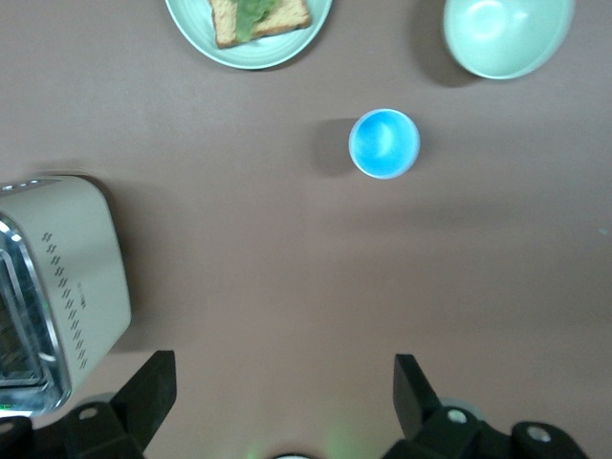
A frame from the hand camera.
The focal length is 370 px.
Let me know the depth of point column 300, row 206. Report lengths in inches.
20.7 inches
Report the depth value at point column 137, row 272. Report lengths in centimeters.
55.5 centimeters
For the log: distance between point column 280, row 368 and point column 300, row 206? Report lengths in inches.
10.9 inches
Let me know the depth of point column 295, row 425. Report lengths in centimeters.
64.7 centimeters
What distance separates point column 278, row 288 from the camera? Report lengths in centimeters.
56.6 centimeters
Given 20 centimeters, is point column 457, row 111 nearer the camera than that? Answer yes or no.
No
